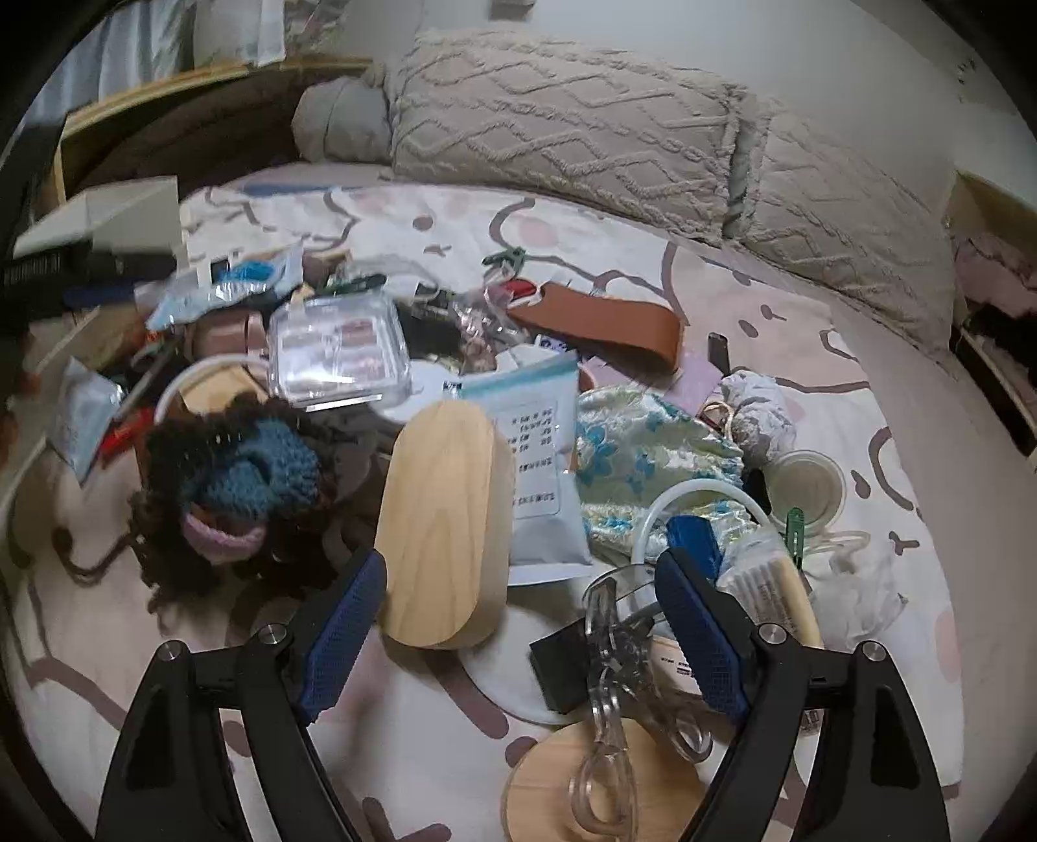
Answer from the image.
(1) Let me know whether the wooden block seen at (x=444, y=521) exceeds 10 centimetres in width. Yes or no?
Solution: no
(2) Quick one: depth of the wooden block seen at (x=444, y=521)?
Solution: 0.128 metres
